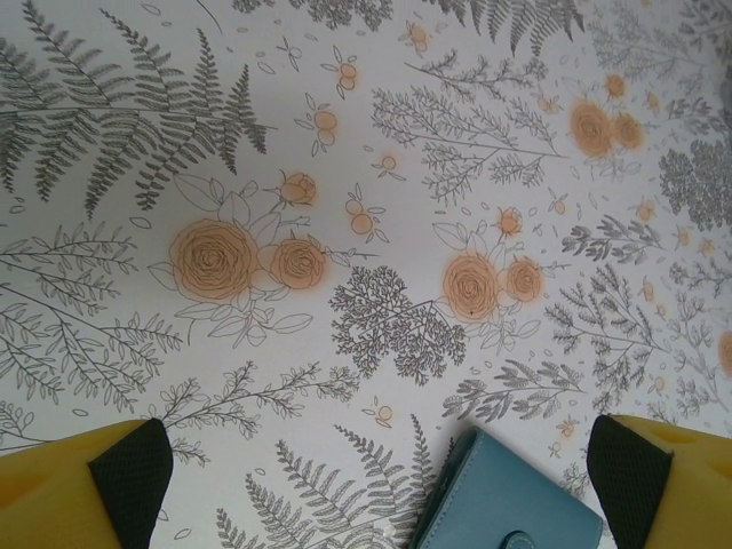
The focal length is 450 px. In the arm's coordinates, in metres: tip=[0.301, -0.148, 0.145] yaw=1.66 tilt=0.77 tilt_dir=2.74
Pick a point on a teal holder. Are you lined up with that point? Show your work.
Teal holder: at (510, 503)
Going straight down, the gripper lands at: (262, 402)
Offset right in the picture ≈ 0.130 m
Offset up in the picture ≈ -0.057 m
Picture right, in the arm's axes = (cos(yaw), sin(yaw)) = (cos(1.66), sin(1.66)) = (-0.089, 0.996)
Picture up, in the arm's axes = (-sin(yaw), cos(yaw)) = (-0.996, -0.089)
Move = offset right × picture right + offset up × picture up = 0.130 × (-0.089, 0.996) + (-0.057) × (-0.996, -0.089) = (0.045, 0.135) m
Target = tip + move = (0.301, -0.148) + (0.045, 0.135) = (0.346, -0.013) m
Distance to move = √(0.045² + 0.135²) = 0.142 m
Lined up (within 0.02 m)? 0.142 ≥ 0.02, so no
